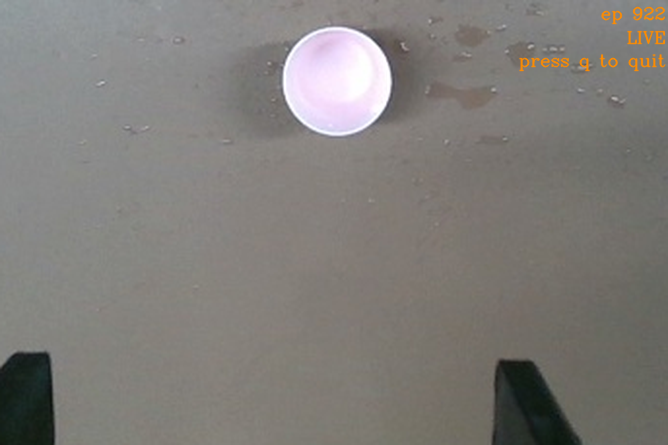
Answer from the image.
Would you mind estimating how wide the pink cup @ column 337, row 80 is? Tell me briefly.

Probably around 3.2 inches.

